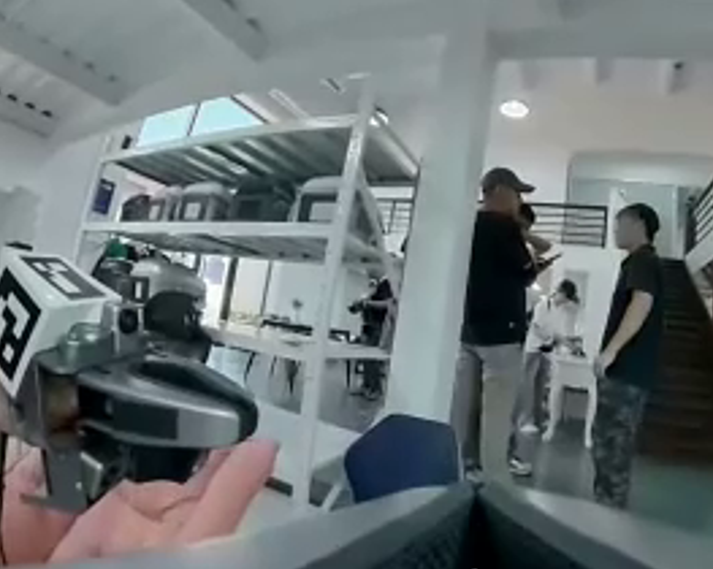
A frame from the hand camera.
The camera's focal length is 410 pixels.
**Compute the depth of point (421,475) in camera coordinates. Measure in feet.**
4.4 feet

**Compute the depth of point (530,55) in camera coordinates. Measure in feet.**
6.1 feet

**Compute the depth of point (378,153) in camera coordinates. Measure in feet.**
5.7 feet

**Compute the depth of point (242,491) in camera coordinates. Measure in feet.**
2.5 feet

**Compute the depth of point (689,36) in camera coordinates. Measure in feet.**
4.2 feet

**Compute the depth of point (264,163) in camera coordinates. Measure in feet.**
7.1 feet

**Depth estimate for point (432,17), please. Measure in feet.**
6.6 feet

